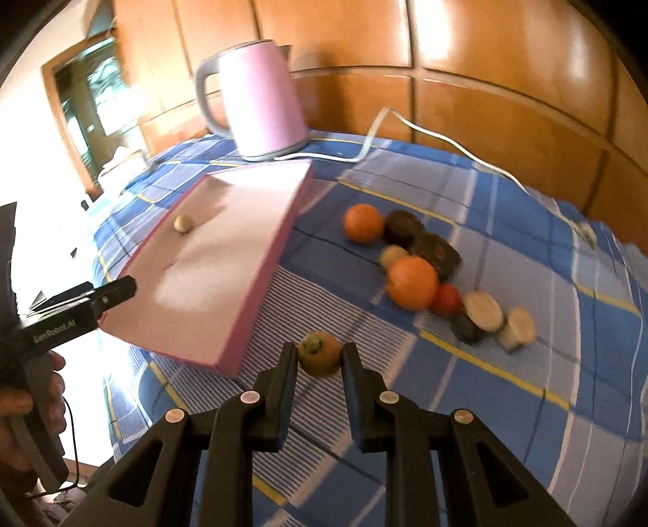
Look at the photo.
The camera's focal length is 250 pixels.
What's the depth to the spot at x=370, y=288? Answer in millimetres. 207 millimetres
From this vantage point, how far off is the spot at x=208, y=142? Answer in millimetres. 644 millimetres
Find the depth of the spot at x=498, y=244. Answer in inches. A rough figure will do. 9 inches
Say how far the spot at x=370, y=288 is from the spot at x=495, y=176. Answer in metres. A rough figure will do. 0.29 metres
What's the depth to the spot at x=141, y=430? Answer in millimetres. 143 millimetres
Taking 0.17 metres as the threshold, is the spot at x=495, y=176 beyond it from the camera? yes
